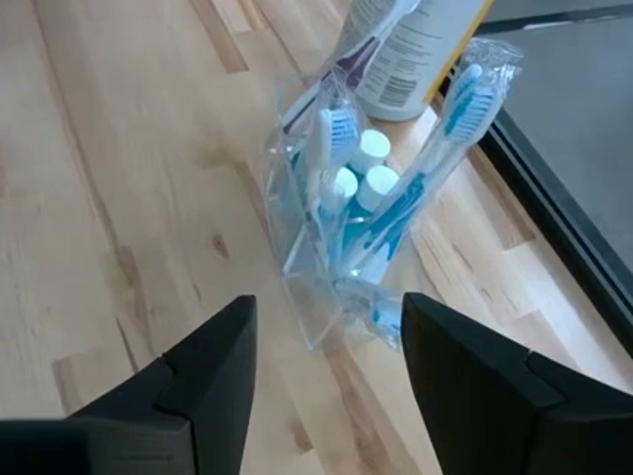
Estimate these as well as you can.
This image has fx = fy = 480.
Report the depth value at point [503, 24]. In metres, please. approx. 2.160m
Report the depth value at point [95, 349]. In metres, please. approx. 0.294m
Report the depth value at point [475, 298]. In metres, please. approx. 0.386m
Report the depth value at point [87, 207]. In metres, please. approx. 0.338m
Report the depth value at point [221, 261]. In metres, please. approx. 0.345m
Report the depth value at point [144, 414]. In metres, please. approx. 0.057m
